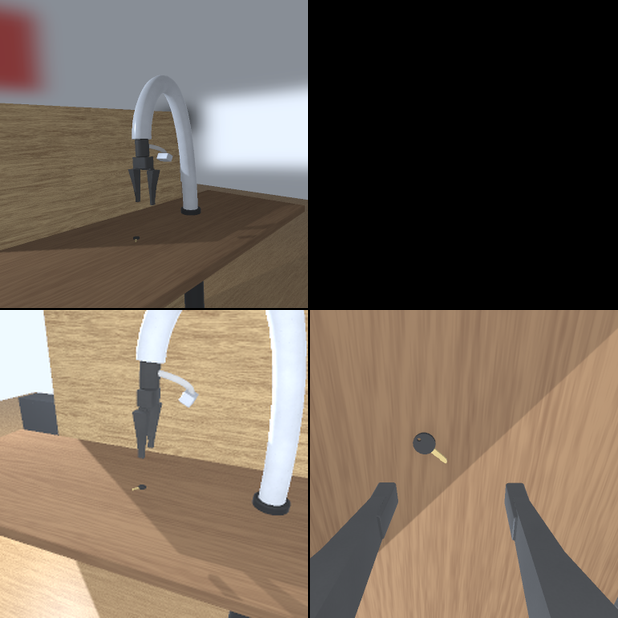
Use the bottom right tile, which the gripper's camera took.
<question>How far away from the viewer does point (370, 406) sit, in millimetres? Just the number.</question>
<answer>260</answer>
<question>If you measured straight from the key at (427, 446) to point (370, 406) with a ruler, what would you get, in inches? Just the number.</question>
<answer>2.6</answer>
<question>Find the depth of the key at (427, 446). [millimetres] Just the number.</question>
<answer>277</answer>
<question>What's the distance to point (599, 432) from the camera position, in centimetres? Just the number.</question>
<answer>27.6</answer>
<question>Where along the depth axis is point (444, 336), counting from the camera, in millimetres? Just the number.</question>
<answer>233</answer>
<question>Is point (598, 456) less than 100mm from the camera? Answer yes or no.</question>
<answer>no</answer>
